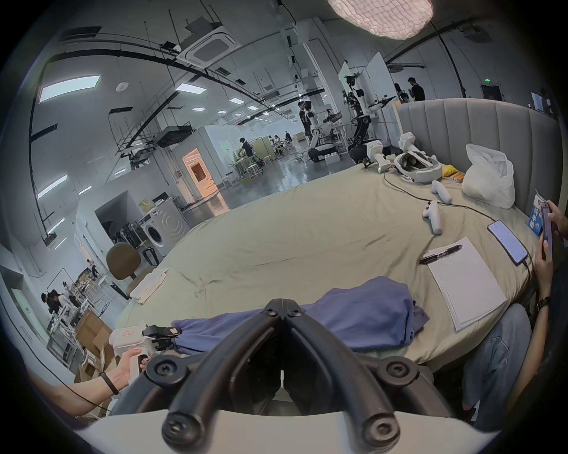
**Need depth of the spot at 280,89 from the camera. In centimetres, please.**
578.7 centimetres

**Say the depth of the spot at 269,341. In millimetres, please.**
74 millimetres

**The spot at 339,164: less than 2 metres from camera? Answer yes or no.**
no

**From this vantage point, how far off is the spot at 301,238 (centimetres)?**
60.3 centimetres

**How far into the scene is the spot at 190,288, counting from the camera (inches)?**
23.4 inches

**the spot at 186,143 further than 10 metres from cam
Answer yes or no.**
no

